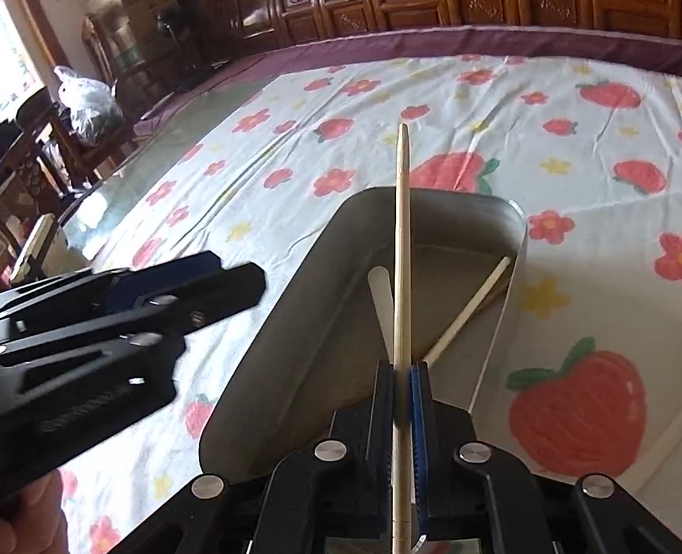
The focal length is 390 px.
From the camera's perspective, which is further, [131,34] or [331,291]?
[131,34]

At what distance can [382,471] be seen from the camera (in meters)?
0.079

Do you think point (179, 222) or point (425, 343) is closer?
point (425, 343)

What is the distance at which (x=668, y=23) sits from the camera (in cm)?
59.8

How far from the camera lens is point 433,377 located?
8.54 inches

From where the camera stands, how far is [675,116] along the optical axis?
28.4cm

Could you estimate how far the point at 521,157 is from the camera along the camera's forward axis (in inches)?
12.43

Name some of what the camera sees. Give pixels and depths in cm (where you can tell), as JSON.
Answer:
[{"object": "flat pale utensil", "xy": [380, 288], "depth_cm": 26.0}, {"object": "pale wooden chopstick", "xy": [402, 243]}, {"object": "grey rectangular metal tray", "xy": [302, 294], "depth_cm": 23.6}, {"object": "tablecloth", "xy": [628, 243], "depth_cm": 22.1}]

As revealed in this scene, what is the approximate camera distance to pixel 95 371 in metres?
0.075

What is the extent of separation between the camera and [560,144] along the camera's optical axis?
31.1 cm

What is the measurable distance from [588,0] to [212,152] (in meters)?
1.027

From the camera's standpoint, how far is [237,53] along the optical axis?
1.558 metres

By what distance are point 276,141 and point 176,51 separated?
1.455 metres

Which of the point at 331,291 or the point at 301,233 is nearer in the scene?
the point at 331,291

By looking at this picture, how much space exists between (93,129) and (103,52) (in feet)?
1.219

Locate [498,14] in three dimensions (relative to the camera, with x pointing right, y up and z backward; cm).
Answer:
(42.9, 77.7, -89.9)

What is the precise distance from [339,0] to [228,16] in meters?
0.630

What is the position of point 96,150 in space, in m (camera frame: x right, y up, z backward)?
(-1.105, 0.545, -1.443)
